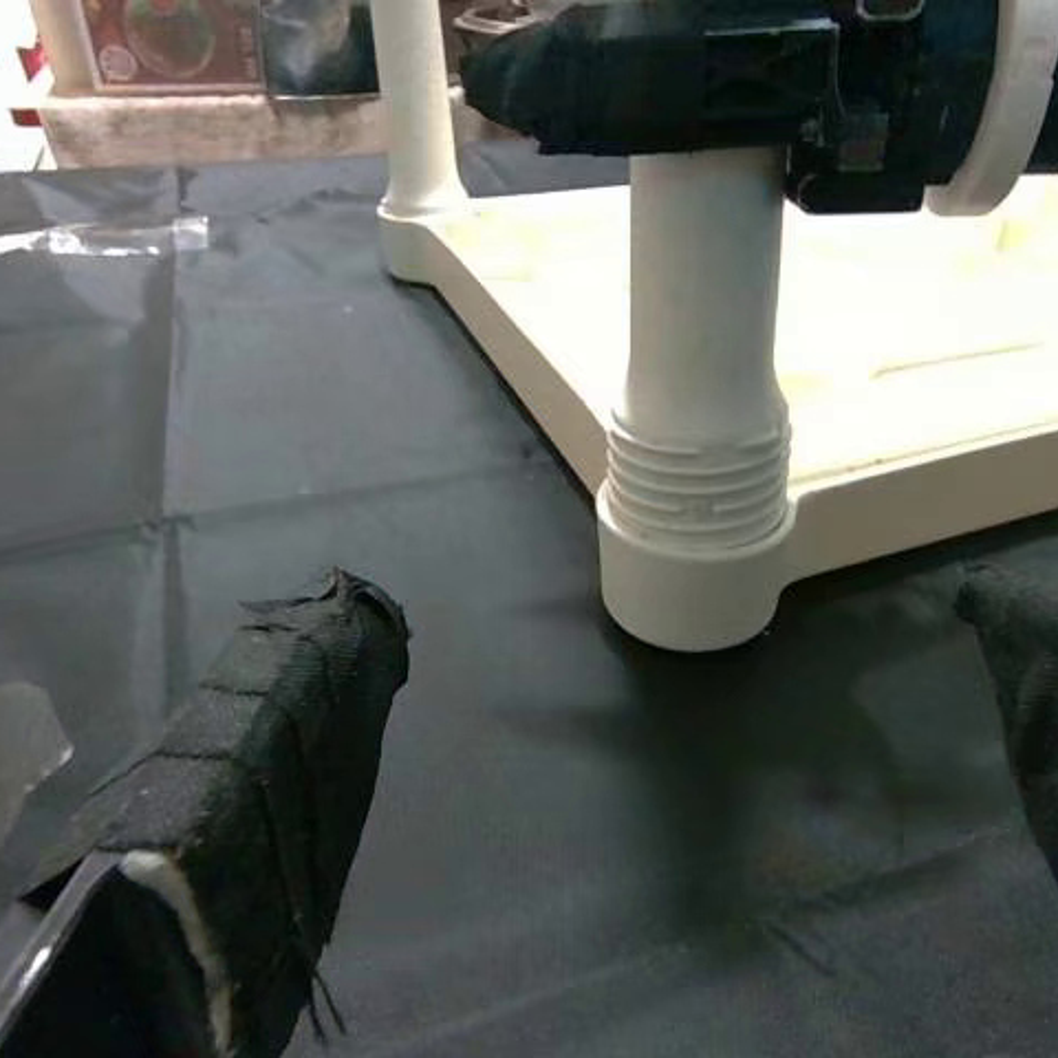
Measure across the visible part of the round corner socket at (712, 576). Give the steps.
Physical span ≈ 5.5 cm
Opposite edges: (600, 565), (784, 583)
Span in the image = √((784 − 600)² + (583 − 565)²) = 185 px
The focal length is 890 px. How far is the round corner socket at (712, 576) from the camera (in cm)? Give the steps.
Depth = focal length × physical span ÷ span in the image = 890 × 5.5 ÷ 185 = 26.5 cm
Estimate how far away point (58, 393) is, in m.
0.393
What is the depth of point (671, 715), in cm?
24.1
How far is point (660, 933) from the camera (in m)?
0.190
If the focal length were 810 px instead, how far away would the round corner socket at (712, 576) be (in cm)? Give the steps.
Depth = focal length × physical span ÷ span in the image = 810 × 5.5 ÷ 185 = 24.1 cm
